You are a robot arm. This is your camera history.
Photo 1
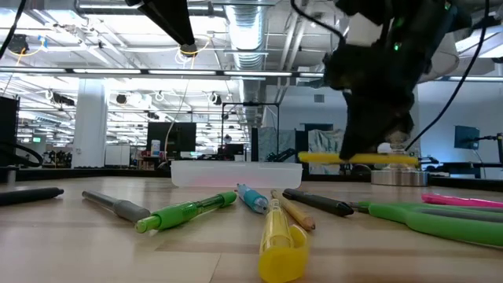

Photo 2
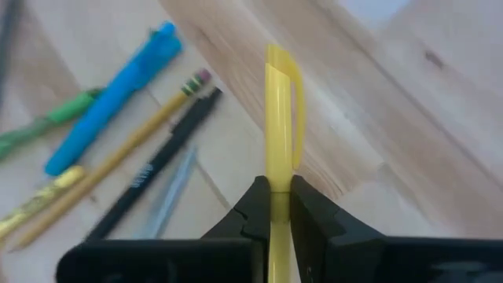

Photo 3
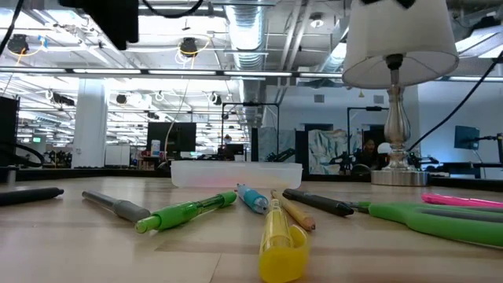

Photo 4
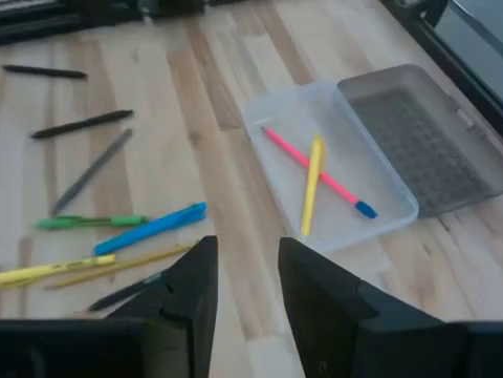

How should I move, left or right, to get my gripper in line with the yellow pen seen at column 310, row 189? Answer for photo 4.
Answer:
right
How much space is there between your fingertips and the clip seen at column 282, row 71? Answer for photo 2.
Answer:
4.9 centimetres
